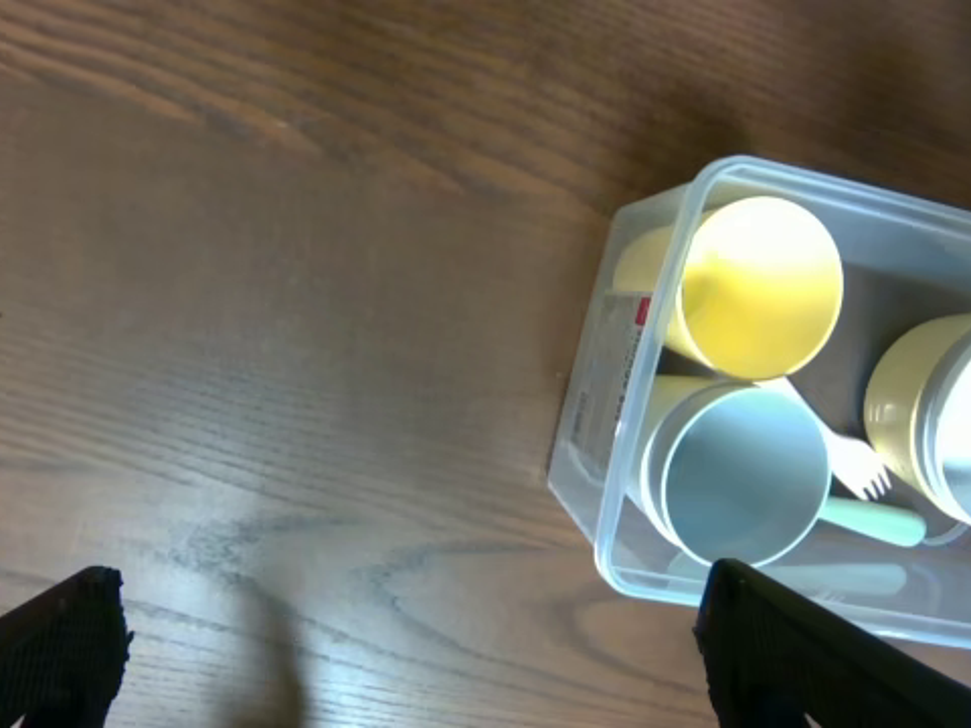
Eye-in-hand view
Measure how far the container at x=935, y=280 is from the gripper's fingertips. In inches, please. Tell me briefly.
16.8 inches, roughly.
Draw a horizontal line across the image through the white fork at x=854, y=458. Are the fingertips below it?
Yes.
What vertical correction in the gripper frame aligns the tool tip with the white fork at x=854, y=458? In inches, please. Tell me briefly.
You'd move 5.7 inches down.
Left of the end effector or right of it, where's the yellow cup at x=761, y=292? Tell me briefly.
I'd say right.
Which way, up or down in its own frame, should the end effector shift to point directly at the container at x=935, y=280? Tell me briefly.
Go down.
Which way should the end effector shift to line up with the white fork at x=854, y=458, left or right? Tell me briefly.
The answer is right.
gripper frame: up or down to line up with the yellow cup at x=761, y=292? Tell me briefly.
Shift down.
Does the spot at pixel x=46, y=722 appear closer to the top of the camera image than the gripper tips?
No.
